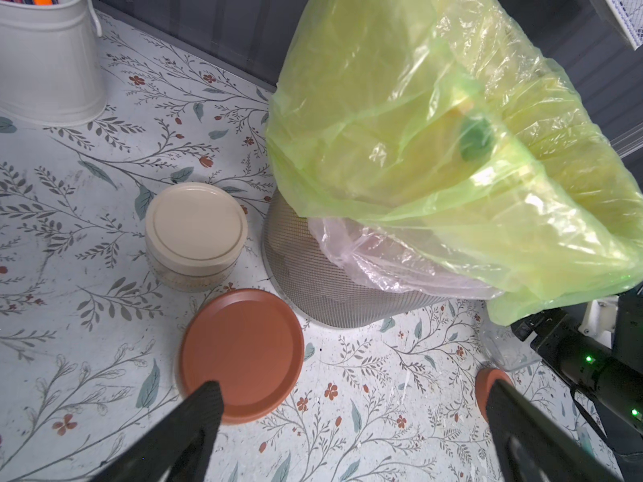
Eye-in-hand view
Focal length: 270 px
Which is farther from the robot gripper's fingertips: the jar near column 194, row 219, or the bag near column 432, row 134?
Answer: the jar
With the terracotta lid near column 242, row 348 as the goal, is the required motion of the bag near column 432, row 134 to the left or to the right in the image?
Answer: left
Answer down or up: on screen, which way is the jar near column 194, row 219 from the terracotta lid near column 242, row 348?
Answer: up
